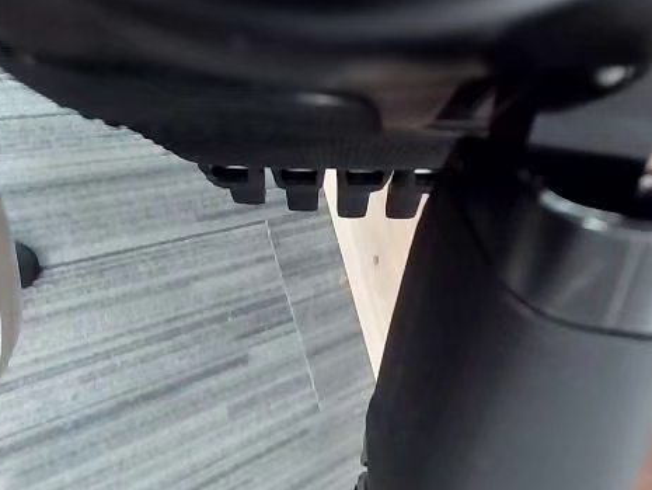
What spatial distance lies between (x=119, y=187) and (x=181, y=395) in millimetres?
284

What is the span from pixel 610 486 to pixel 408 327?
0.106ft

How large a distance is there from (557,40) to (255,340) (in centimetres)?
60.2

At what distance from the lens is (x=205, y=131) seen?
6.4cm

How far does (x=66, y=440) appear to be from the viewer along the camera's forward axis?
0.49 m

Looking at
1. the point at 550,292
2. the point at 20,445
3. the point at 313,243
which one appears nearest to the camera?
the point at 550,292

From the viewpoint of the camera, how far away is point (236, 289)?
0.60 metres

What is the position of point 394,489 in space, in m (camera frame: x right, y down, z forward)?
(0.011, 0.039, 0.065)

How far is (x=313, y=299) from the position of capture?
0.66 m

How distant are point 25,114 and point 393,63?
592mm

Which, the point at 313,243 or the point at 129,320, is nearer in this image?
the point at 129,320

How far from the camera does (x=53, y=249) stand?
50.3cm

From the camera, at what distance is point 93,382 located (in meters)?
0.51

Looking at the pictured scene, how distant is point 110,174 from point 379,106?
0.56 metres

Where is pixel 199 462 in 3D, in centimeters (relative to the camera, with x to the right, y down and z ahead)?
(-17.3, 29.8, 56.3)

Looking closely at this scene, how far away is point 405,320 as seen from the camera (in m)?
0.06

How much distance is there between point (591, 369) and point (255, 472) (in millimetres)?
649

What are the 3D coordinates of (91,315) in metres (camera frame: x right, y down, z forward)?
(-0.288, 0.087, 0.516)

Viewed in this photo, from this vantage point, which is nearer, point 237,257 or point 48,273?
point 48,273

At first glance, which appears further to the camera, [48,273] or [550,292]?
[48,273]

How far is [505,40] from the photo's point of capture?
0.04m

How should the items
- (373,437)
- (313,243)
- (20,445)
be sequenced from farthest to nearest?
1. (313,243)
2. (20,445)
3. (373,437)

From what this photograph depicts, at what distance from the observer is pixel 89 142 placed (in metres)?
0.53
